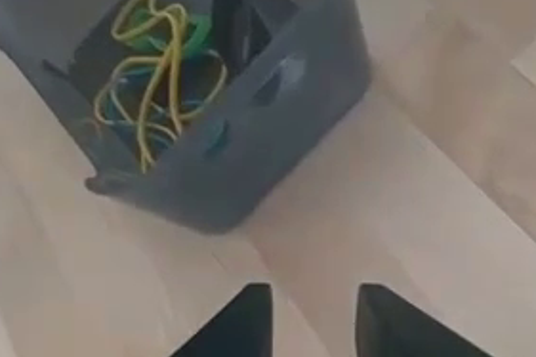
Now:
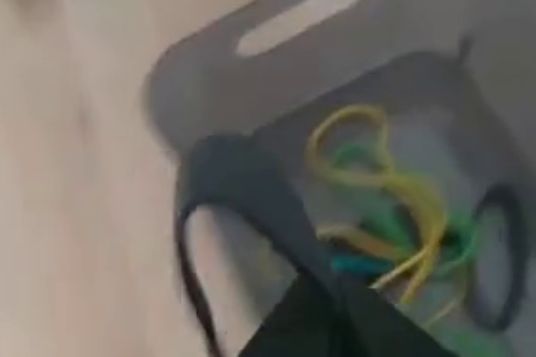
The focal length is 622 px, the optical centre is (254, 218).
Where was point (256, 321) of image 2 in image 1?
[100, 163]
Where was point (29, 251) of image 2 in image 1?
out of view
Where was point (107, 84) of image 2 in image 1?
out of view
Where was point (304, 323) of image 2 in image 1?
on the gripper
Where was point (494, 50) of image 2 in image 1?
out of view
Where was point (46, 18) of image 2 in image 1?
out of view
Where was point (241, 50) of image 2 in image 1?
out of view
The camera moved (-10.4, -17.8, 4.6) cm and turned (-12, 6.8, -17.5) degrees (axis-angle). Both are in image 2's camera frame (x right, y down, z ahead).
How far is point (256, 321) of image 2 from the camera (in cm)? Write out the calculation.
Same point in image 1: (100, 163)
Lens distortion: small
Corrected for the turn = (100, 163) rotated by (12, -6.8, 17.5) degrees = (57, -36)
Parallax in y = -36 - 321 = -357 px
Pixels from centre = -36 - 218 = -254 px
Depth = (focal length * move down - pixels from centre * move ahead) / parallax = (622 * (-17.8) - (-254) * 4.6) / (-357) = (-11071.6 - (-1168.4)) / (-357) = -9903.2 / (-357) = 27.7 cm
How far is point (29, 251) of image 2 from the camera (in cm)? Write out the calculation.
Same point in image 1: out of view, so can't triangulate
Estimated depth ~ 31.1 cm
